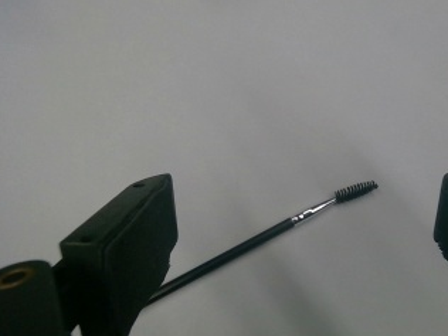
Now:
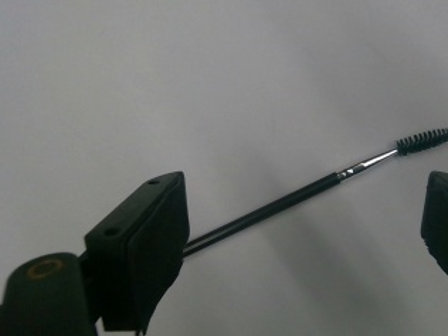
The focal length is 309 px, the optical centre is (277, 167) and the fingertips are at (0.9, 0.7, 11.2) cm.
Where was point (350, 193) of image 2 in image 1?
[301, 236]
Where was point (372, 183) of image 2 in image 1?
[317, 227]
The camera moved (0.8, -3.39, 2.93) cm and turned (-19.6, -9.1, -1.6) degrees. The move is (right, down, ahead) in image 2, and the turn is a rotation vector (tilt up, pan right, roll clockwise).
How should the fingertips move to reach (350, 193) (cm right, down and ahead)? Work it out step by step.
In image 1: (301, 236)
Lens distortion: small
Without the rotation = (301, 236) rotated by (19.6, 9.1, 1.6) degrees = (351, 131)
Shift in y = 131 - 193 = -62 px
Pixels from centre = 131 - 167 = -36 px
Depth = (focal length · move down - pixels from centre · move ahead) / shift = (309 · (-3.39) - (-36) · 2.93) / (-62) = (-1047.51 - (-105.48)) / (-62) = -942.03 / (-62) = 15.2 cm
Right of the camera = (x - centre x) · depth / focal length = (350 - 277) · 15.2 / 309 = 3.6 cm
Down from the camera = (y - centre y) · depth / focal length = (193 - 167) · 15.2 / 309 = 1.3 cm
Offset = (right, down, depth) - fingertips = (3.6, 1.3, 15.2) - (0.9, 0.7, 11.2) = (2.7, 0.6, 4.0) cm
Between the fingers? no
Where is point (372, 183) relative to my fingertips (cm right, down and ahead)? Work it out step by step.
In image 1: (317, 227)
Lens distortion: small
Without the rotation = (317, 227) rotated by (19.6, 9.1, 1.6) degrees = (368, 122)
Shift in y = 122 - 183 = -61 px
Pixels from centre = 122 - 167 = -45 px
Depth = (focal length · move down - pixels from centre · move ahead) / shift = (309 · (-3.39) - (-45) · 2.93) / (-61) = (-1047.51 - (-131.85)) / (-61) = -915.66 / (-61) = 15.0 cm
Right of the camera = (x - centre x) · depth / focal length = (372 - 277) · 15.0 / 309 = 4.6 cm
Down from the camera = (y - centre y) · depth / focal length = (183 - 167) · 15.0 / 309 = 0.8 cm
Offset = (right, down, depth) - fingertips = (4.6, 0.8, 15.0) - (0.9, 0.7, 11.2) = (3.7, 0.1, 3.8) cm
Between the fingers? no
